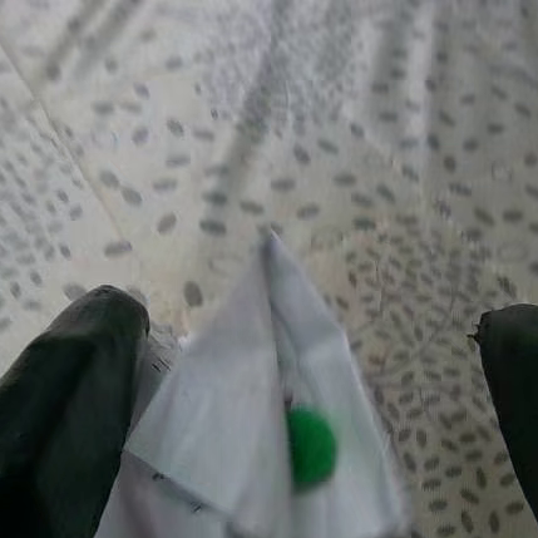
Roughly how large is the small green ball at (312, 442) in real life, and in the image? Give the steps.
Actual size: about 1.9 cm
Endpoints: (308, 409), (317, 484)
Apparent size = sqrt((317 - 308)^2 + (484 - 409)^2) = 76 px
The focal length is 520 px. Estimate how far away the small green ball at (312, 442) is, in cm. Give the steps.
Depth = focal length * actual size / apparent size = 520 * 1.9 / 76 = 13.0 cm
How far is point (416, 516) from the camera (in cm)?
13.3
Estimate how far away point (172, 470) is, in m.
0.118
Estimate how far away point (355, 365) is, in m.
0.149
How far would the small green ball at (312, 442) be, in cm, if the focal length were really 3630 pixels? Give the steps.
Depth = focal length * actual size / apparent size = 3630 * 1.9 / 76 = 90.8 cm
